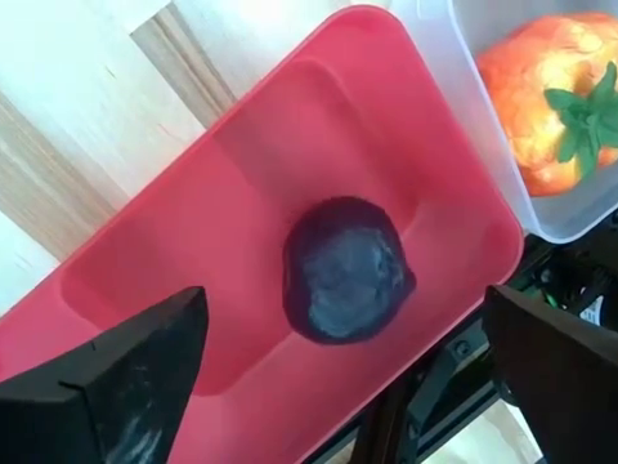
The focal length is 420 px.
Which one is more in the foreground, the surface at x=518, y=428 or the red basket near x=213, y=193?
red basket near x=213, y=193
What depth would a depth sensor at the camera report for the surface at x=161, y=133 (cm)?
18.4
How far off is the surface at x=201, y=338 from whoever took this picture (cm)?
10.0
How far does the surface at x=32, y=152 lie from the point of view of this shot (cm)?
17.2
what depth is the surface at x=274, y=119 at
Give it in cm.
19.5
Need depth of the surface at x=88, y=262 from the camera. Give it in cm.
19.1
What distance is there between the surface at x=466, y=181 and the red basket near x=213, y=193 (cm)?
11.3
